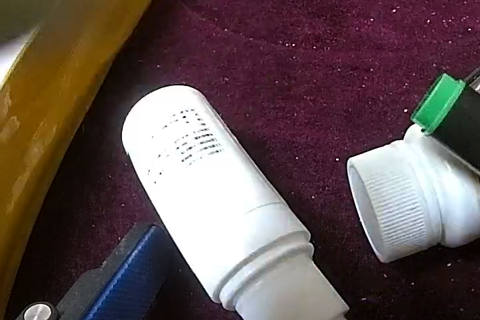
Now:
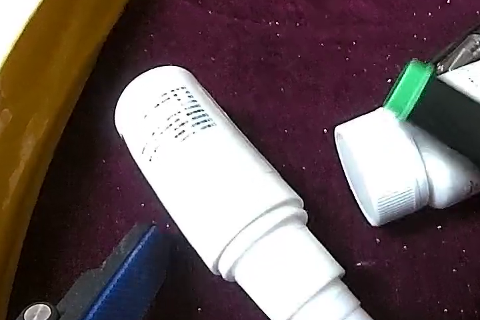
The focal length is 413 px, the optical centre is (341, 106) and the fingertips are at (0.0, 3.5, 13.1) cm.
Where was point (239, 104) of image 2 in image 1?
[249, 128]
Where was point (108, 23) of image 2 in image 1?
[121, 35]
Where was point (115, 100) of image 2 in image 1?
[124, 116]
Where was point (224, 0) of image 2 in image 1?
[240, 18]
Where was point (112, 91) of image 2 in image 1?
[121, 107]
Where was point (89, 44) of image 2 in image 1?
[101, 55]
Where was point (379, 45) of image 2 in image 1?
[397, 72]
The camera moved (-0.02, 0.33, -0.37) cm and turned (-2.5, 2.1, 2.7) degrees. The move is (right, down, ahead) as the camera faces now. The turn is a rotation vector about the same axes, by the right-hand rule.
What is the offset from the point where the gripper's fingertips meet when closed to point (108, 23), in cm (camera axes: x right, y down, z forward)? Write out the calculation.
In image 1: (121, 35)
Lens distortion: too large to triangulate
Depth ≈ 15.1 cm
Right of the camera ≈ -9.8 cm
Down from the camera ≈ -3.5 cm
From the fingertips = (right, down, depth) - fingertips = (-9.8, -3.5, 15.1) - (0.0, 3.5, 13.1) = (-9.8, -7.0, 2.0) cm
If I closed now, would that point be between the fingertips? no
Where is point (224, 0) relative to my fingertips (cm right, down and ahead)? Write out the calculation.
In image 1: (240, 18)
Lens distortion: small
Corrected for the turn = (240, 18) rotated by (2.5, -2.1, -2.7) degrees = (218, 3)
Disparity in x = 218 - 224 = -6 px, too small to triangulate
Depth ≈ 16.9 cm
Right of the camera ≈ -5.0 cm
Down from the camera ≈ -4.6 cm
From the fingertips = (right, down, depth) - fingertips = (-5.0, -4.6, 16.9) - (0.0, 3.5, 13.1) = (-5.0, -8.1, 3.8) cm
If I closed now, would that point be between the fingertips? no
